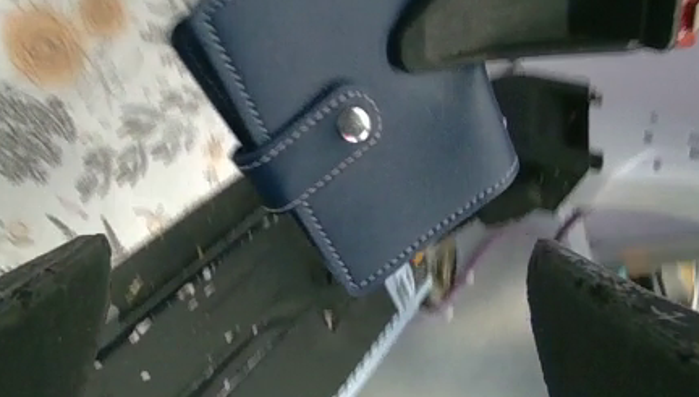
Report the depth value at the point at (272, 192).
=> The camera is 196 mm from the point at (272, 192).
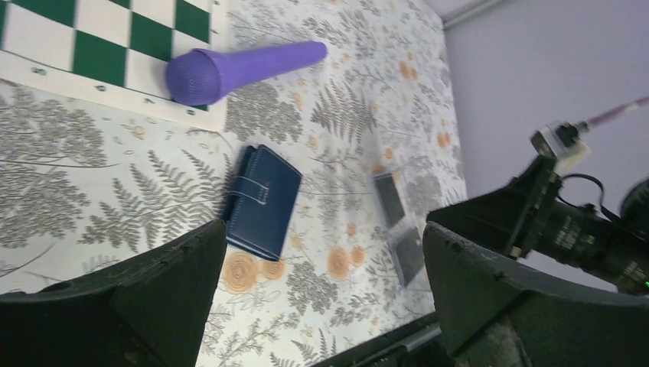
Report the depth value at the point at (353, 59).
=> The camera is 537 mm from the point at (353, 59).
